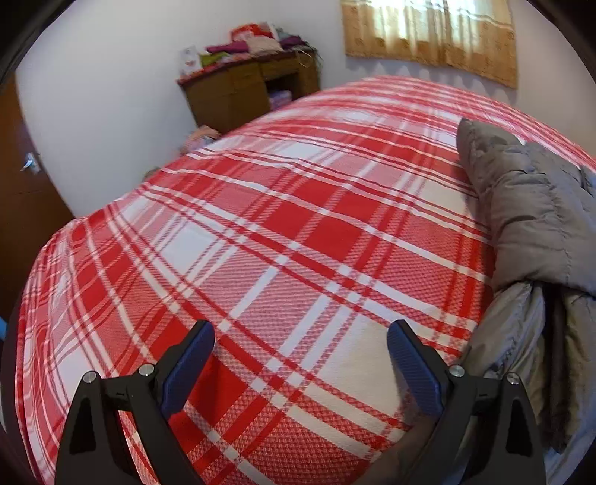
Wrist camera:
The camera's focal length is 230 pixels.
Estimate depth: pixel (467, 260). Pixel (467, 260) sits about 135 mm away.
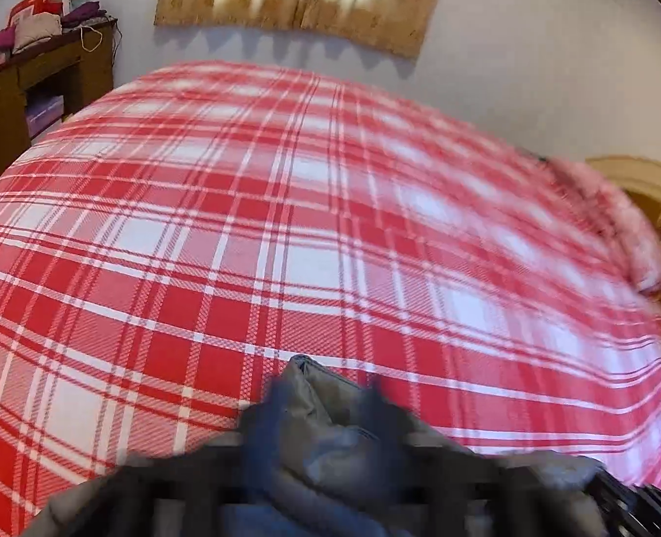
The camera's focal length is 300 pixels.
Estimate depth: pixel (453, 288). Pixel (453, 288) sits about 268 mm away.
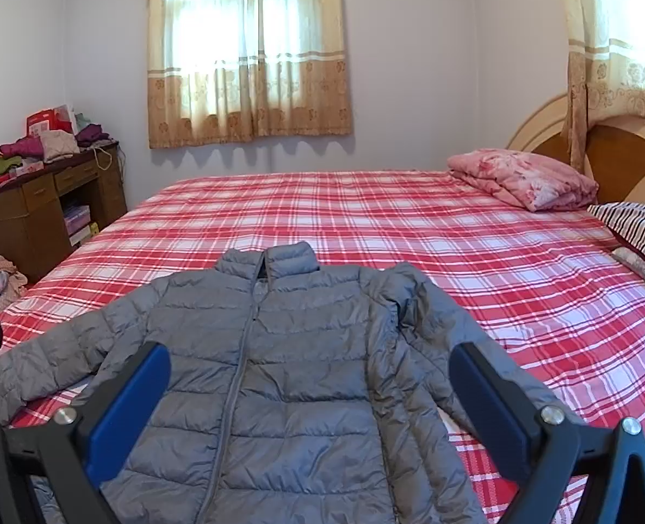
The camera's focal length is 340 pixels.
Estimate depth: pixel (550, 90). Pixel (550, 90) sits about 1166 mm away.
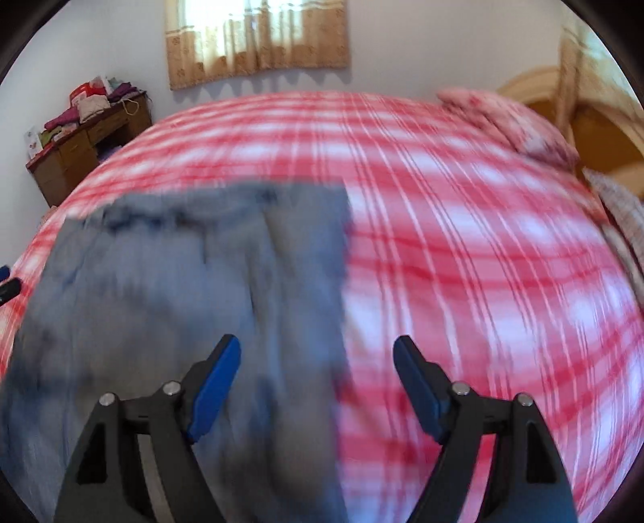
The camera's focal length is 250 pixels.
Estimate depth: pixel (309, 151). Pixel (309, 151) sits about 389 mm away.
